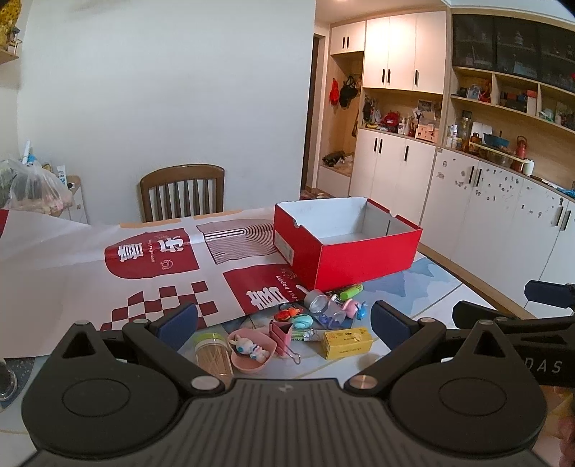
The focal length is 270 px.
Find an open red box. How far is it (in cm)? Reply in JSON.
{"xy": [363, 257], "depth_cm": 50.8}
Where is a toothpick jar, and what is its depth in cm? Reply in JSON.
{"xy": [213, 354], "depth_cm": 32.2}
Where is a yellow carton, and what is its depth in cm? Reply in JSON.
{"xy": [348, 343], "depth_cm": 36.1}
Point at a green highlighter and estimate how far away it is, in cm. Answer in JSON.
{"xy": [351, 291], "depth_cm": 47.6}
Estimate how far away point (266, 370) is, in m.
0.34
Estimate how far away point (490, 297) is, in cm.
168.5
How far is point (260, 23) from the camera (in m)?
1.13
